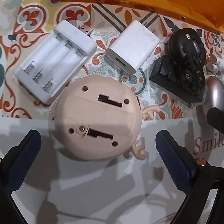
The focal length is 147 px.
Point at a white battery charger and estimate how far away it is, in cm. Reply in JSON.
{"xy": [54, 62], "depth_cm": 13.6}
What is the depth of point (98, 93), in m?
0.111
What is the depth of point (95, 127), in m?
0.104
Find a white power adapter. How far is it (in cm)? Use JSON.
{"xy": [132, 50], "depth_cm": 13.0}
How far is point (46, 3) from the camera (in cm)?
15.1
